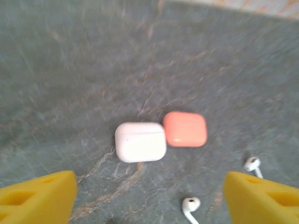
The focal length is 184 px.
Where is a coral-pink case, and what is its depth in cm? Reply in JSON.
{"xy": [185, 129], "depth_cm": 22.9}
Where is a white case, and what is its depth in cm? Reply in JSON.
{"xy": [140, 142], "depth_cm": 20.3}
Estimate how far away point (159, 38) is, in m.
0.29
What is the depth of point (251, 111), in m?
0.31
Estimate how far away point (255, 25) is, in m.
0.41
